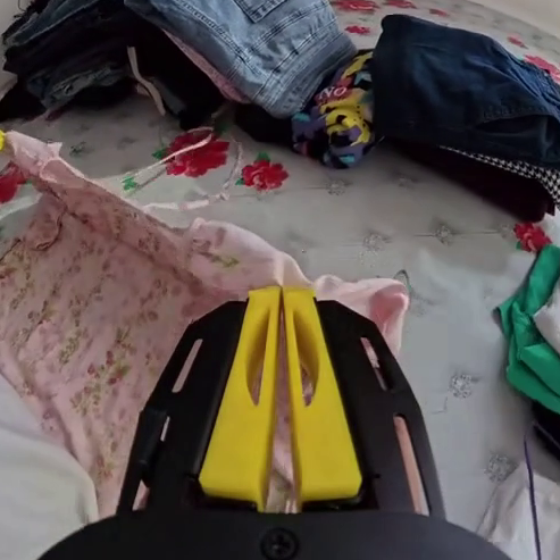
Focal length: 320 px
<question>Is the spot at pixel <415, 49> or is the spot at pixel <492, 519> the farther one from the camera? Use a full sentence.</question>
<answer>When the spot at pixel <415, 49> and the spot at pixel <492, 519> are compared by camera distance, the farther is the spot at pixel <415, 49>.</answer>
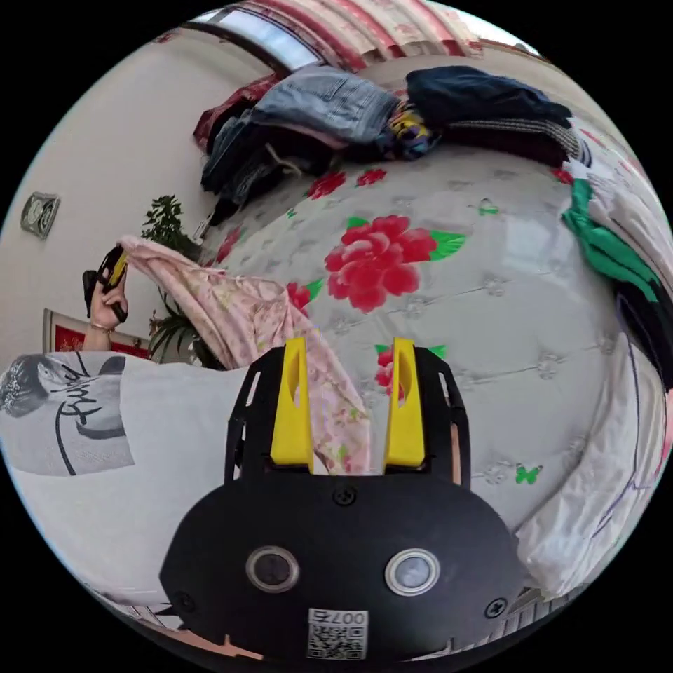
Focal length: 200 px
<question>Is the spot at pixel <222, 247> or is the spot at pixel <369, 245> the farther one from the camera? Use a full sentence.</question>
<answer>When the spot at pixel <222, 247> and the spot at pixel <369, 245> are compared by camera distance, the farther is the spot at pixel <222, 247>.</answer>
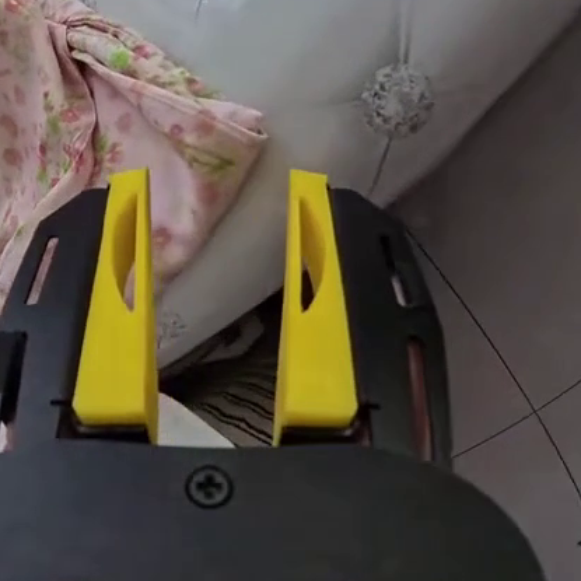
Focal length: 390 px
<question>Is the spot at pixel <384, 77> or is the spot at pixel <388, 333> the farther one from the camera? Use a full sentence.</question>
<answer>When the spot at pixel <384, 77> and the spot at pixel <388, 333> are compared by camera distance, the farther is the spot at pixel <384, 77>.</answer>
